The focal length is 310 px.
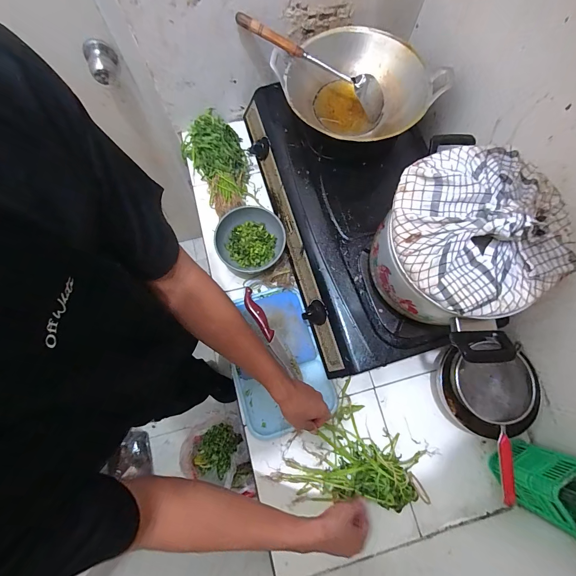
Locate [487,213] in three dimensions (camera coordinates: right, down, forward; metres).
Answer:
(0.253, -0.094, 0.388)

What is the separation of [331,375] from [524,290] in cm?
36.7

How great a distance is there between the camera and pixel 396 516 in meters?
0.64

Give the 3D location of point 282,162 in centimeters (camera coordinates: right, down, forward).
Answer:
(-1.2, -28.6, 69.6)

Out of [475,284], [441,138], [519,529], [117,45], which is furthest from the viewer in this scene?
[117,45]

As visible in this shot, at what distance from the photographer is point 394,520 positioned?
63.7 cm

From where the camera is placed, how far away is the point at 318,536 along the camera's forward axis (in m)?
0.44

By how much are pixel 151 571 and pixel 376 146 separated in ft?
3.45

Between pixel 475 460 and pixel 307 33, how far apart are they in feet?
3.21

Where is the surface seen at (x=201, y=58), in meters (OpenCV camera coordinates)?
(-0.187, -0.494, 0.659)

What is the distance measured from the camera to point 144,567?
2.210ft

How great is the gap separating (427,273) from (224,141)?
574 mm

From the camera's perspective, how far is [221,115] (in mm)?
797

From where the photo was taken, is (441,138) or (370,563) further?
(370,563)

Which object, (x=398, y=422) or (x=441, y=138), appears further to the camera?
(x=398, y=422)

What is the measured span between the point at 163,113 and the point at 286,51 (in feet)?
1.25

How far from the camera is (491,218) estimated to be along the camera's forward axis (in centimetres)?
38.7

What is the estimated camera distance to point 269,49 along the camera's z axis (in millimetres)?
660

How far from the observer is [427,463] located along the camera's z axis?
2.108 feet

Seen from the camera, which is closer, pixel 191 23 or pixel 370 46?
pixel 191 23

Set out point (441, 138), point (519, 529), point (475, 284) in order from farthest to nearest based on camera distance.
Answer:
1. point (519, 529)
2. point (441, 138)
3. point (475, 284)

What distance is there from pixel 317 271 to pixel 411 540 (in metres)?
0.57

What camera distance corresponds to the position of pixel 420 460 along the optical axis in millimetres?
643
